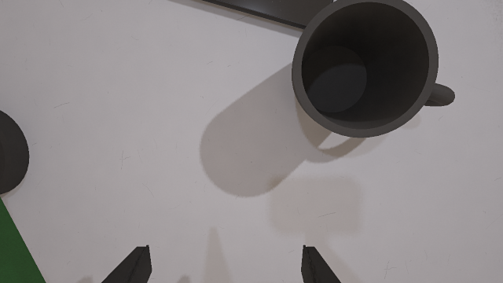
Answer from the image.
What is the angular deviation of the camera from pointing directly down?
9 degrees
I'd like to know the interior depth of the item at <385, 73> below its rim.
8 cm
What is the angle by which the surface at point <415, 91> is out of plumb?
1 degree
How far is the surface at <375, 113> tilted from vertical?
4 degrees
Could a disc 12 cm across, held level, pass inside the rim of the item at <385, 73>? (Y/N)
N
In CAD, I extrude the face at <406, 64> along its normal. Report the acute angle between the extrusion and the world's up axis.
87 degrees
